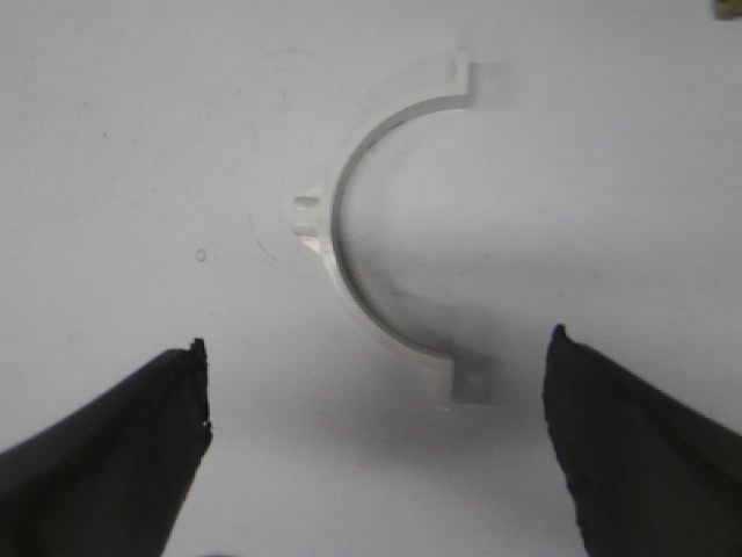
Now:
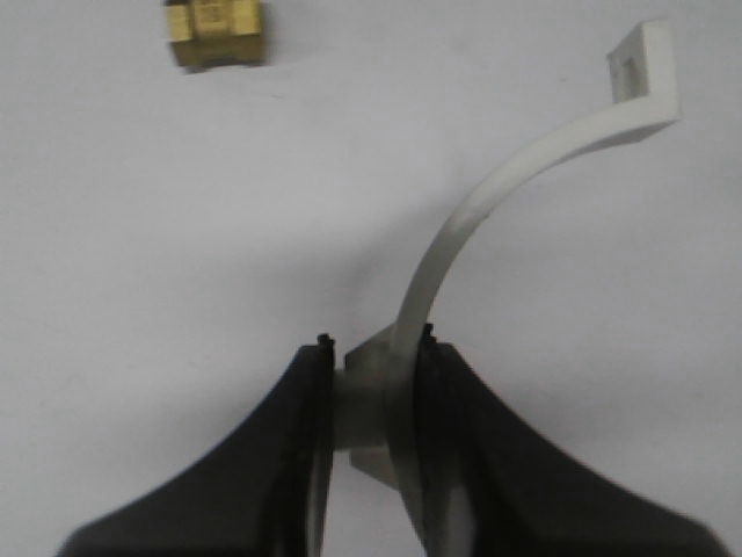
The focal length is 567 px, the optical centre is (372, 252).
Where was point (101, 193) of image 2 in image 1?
[620, 120]
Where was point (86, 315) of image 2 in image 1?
[592, 224]
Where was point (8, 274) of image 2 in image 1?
[531, 179]
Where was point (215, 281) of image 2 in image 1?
[712, 214]
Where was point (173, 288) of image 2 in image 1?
[673, 214]
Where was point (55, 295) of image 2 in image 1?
[567, 203]
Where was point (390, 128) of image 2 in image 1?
out of view
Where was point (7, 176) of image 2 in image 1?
[541, 95]
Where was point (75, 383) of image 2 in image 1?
[575, 281]
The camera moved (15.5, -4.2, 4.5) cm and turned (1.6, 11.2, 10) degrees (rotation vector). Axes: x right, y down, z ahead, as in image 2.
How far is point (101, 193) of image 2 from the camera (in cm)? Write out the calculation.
In image 1: (620, 120)
Lens distortion: small
With the camera's turn undone = (620, 120) rotated by (-1.6, -11.2, -10) degrees = (473, 115)
Shift in x = 473 − 101 = 372 px
Pixels from centre = 473 − 372 = 101 px
Depth = (focal length × move right − pixels from centre × move ahead) ÷ shift = (567 × 15.5 − 101 × 4.5) ÷ 372 = (8788.5 − 454.5) ÷ 372 = 8334 ÷ 372 = 22.4 cm
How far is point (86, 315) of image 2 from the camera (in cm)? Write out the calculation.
In image 1: (592, 224)
Lens distortion: small
With the camera's turn undone = (592, 224) rotated by (-1.6, -11.2, -10) degrees = (466, 214)
Shift in x = 466 − 86 = 380 px
Pixels from centre = 466 − 372 = 94 px
Depth = (focal length × move right − pixels from centre × move ahead) ÷ shift = (567 × 15.5 − 94 × 4.5) ÷ 380 = (8788.5 − 423) ÷ 380 = 8365.5 ÷ 380 = 22.0 cm
